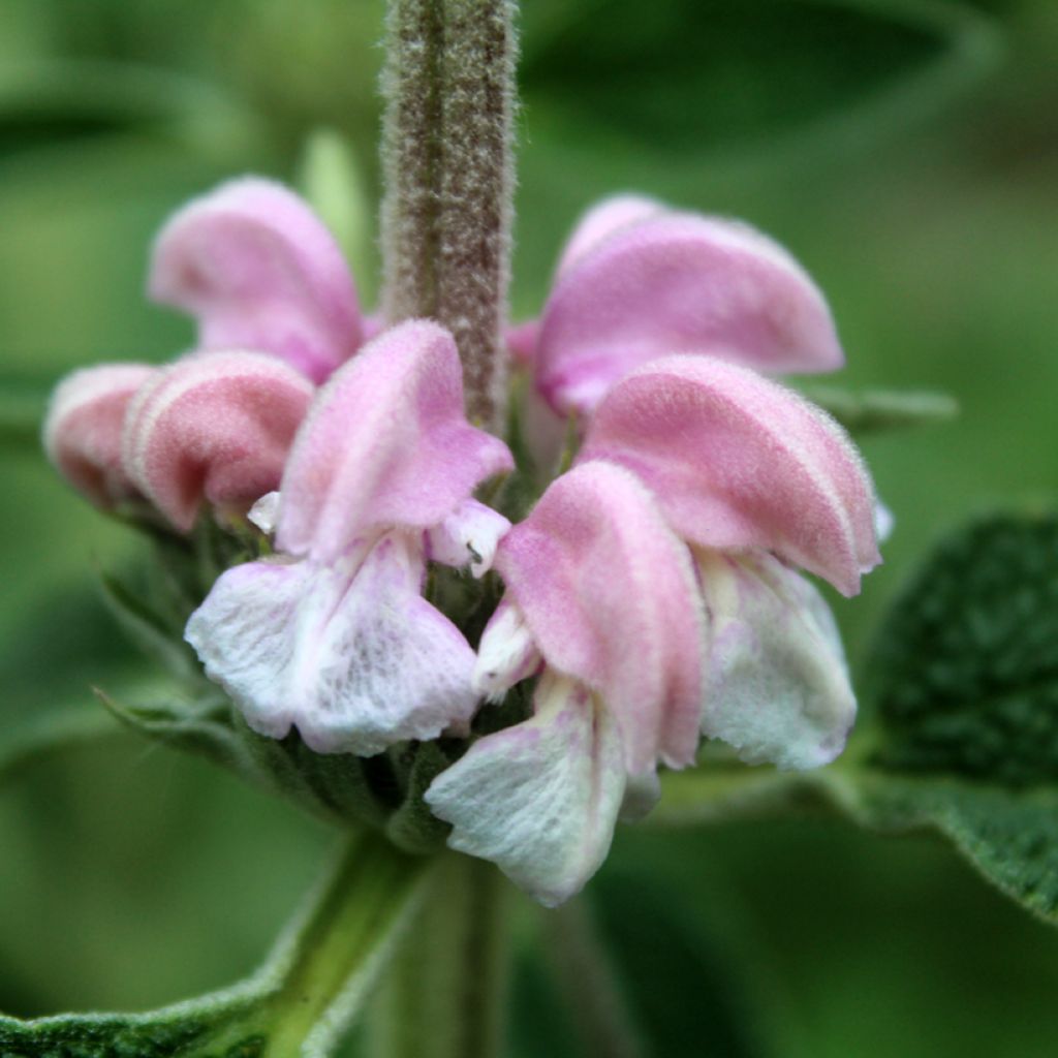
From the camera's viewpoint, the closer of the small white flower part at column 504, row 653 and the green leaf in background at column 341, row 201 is the small white flower part.
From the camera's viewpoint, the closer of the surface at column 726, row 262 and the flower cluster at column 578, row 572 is the flower cluster at column 578, row 572.
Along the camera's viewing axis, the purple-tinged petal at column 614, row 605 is 11.4 cm out.
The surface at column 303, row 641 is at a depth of 11.5 cm.
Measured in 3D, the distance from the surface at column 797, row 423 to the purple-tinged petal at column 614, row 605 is 1.6 cm.
